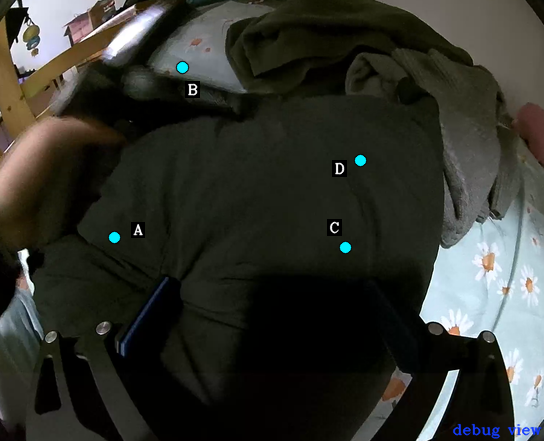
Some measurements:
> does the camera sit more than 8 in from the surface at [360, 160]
no
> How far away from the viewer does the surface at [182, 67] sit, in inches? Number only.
14.6
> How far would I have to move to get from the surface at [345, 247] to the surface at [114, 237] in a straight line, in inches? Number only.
5.5
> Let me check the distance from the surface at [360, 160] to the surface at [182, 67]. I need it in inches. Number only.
18.2
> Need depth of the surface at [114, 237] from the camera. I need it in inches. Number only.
4.7
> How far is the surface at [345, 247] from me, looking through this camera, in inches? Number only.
4.0
